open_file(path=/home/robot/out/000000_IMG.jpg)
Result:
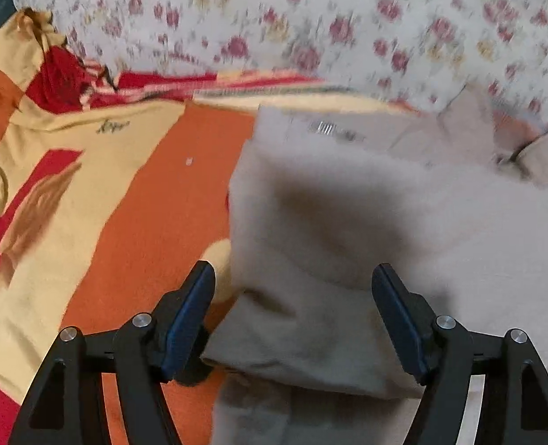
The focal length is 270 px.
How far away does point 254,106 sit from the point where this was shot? roughly 9.8 inches
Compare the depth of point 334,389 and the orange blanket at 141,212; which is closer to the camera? point 334,389
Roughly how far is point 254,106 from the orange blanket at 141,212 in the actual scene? roughly 5.9 inches
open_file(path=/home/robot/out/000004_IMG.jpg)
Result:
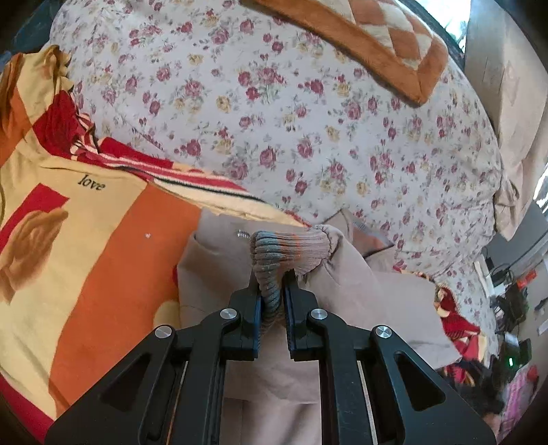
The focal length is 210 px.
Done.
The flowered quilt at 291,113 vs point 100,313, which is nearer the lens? point 100,313
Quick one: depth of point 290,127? roughly 11.4 inches
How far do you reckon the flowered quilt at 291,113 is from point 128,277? roughly 11.7 inches
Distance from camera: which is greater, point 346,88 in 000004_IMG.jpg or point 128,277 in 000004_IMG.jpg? point 346,88 in 000004_IMG.jpg
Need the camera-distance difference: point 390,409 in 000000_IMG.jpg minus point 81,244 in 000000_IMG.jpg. roughly -2.3 inches
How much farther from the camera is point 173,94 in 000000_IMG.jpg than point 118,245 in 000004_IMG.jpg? 3.1 inches
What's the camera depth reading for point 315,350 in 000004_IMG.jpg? roughly 2.6 inches
